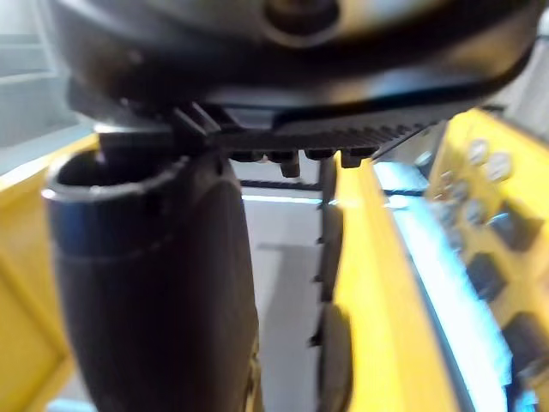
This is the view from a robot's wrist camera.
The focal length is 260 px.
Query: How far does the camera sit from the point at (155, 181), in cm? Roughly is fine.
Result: Estimated at 5 cm.
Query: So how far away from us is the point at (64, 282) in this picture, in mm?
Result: That's 52 mm.
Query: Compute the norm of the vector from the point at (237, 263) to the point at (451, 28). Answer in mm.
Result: 71 mm or so.
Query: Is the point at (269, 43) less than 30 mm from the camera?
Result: No
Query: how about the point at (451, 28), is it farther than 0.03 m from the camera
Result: Yes
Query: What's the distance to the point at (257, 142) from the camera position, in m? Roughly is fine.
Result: It's 0.07 m away.
